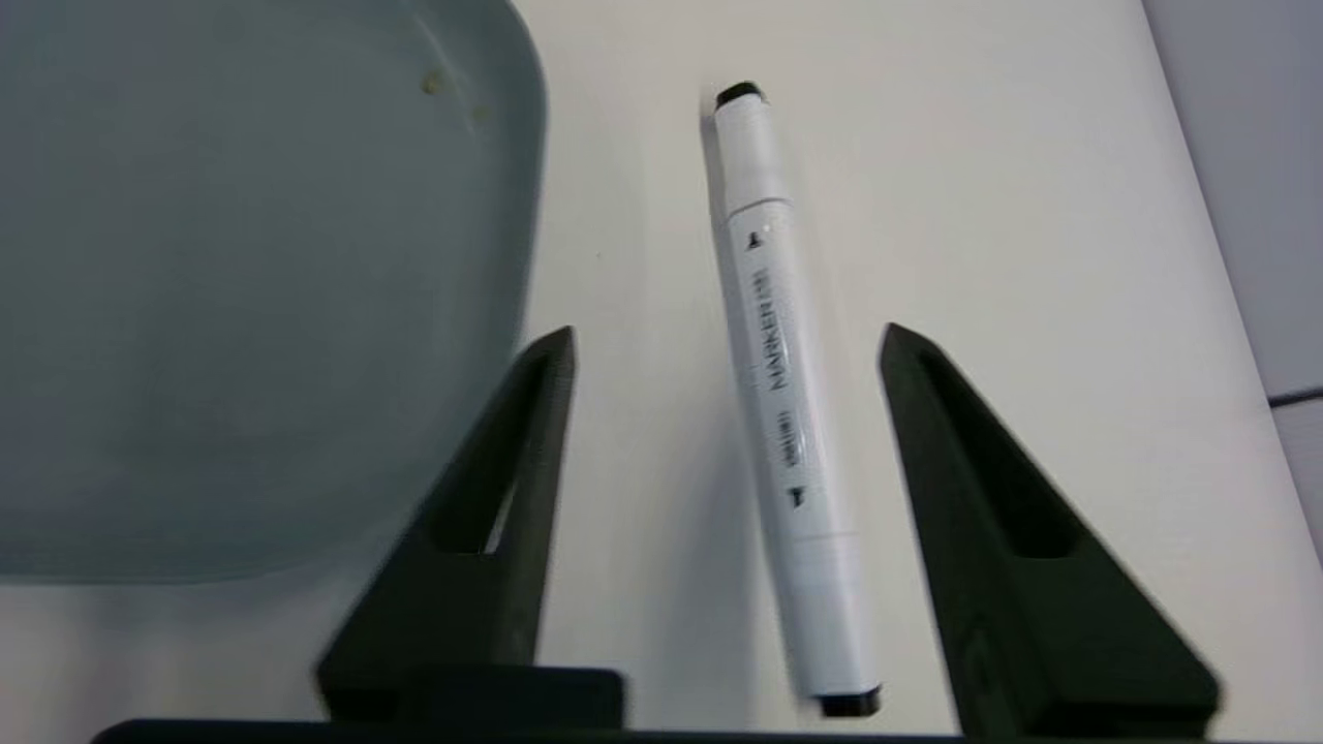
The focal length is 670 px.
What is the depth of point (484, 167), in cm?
14.4
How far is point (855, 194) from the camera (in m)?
0.185
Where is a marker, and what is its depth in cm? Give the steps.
Pixel: (810, 533)
Edges: (745, 410), (825, 395)
Size in pixels = √((825 - 745)² + (410 - 395)²) = 81 px
Real size ≈ 1.9 cm
Distance from the camera = focal length × real size / size in pixels = 670 × 1.9 / 81 = 15.7 cm
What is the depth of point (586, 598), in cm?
12.7
